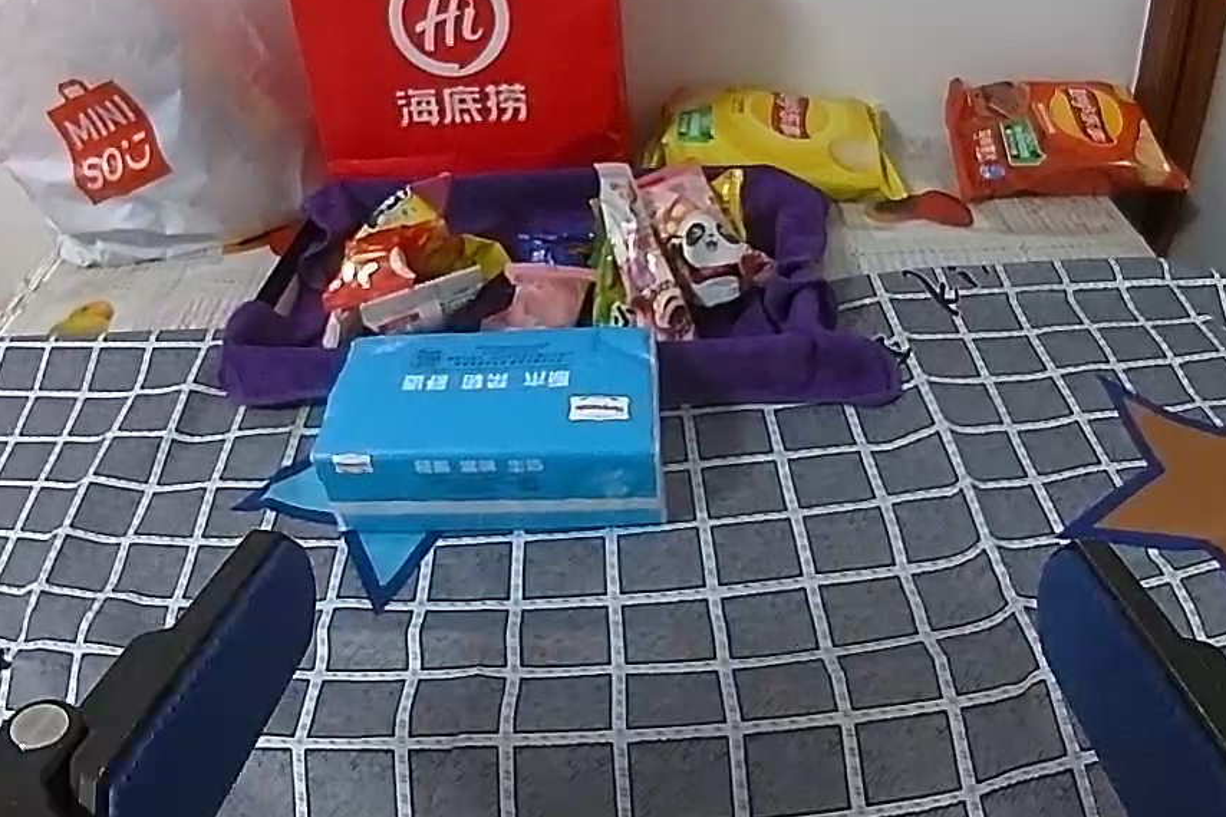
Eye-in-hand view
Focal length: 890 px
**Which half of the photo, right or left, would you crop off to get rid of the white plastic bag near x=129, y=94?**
left

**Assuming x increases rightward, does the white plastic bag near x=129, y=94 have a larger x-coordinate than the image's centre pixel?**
no

